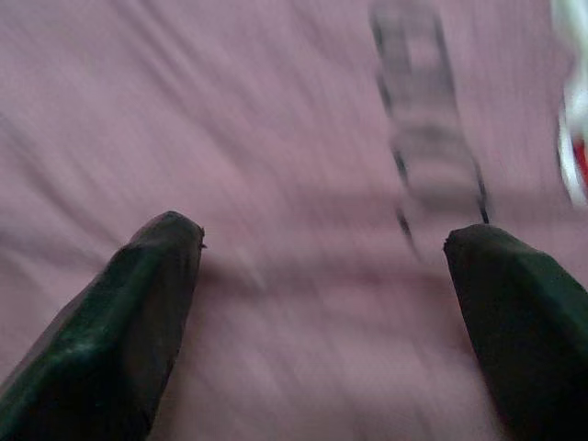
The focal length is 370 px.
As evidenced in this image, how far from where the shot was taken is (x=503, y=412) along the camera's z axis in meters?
0.075

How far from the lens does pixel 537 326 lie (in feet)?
0.208

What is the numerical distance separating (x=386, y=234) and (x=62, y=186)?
0.344ft

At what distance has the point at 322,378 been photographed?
0.093m

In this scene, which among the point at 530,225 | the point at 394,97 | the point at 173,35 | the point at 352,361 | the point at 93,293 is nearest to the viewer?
the point at 93,293

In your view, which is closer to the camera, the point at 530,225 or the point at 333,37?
the point at 530,225

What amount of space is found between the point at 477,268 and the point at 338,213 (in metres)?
0.045

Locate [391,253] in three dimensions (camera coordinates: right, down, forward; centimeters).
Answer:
(2.9, 1.1, 11.2)

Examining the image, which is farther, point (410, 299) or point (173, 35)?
point (173, 35)

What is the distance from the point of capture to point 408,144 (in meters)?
0.143

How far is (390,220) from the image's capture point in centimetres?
11.9

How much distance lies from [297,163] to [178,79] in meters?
0.074

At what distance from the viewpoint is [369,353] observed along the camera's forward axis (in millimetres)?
97

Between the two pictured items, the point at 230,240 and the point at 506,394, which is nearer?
the point at 506,394

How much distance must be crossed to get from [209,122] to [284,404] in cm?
10.5

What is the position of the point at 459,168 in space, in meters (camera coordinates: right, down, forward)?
(0.062, -0.018, 0.139)

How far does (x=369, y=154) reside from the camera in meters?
0.138

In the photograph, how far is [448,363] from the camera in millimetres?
94

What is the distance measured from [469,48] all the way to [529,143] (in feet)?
0.214

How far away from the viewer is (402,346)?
3.82 inches

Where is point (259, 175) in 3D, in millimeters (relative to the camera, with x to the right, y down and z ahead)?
(-11, -14, 127)

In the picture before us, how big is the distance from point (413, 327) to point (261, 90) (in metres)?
0.114

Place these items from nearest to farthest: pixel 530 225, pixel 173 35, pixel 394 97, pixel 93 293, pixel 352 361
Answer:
pixel 93 293 → pixel 352 361 → pixel 530 225 → pixel 394 97 → pixel 173 35
